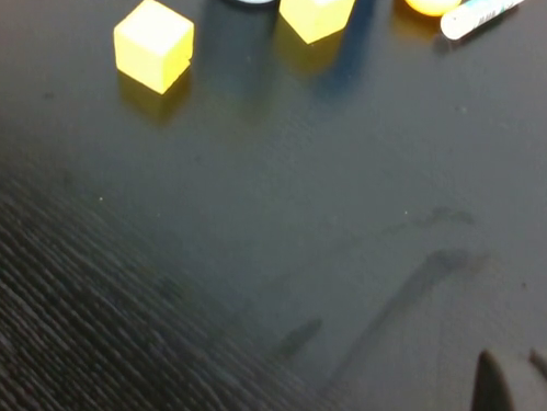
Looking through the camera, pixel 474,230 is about 44.0 cm away.
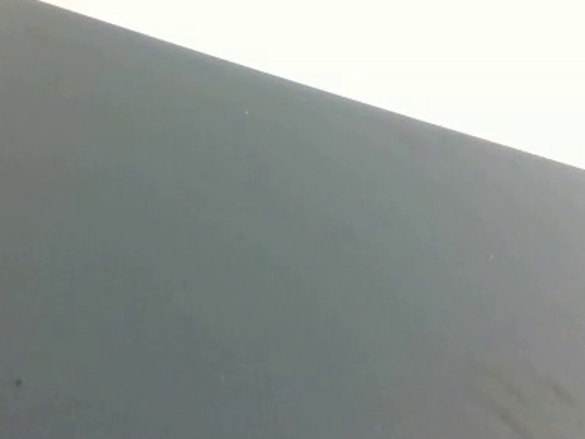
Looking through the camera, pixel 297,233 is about 52.8 cm away.
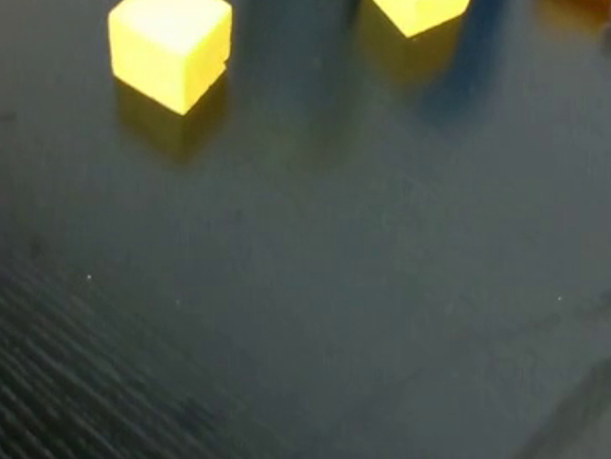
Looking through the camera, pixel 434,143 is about 46.8 cm away.
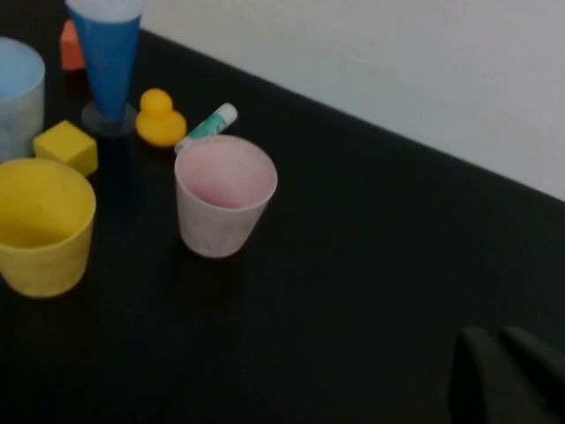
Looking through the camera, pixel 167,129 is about 55.5 cm away.
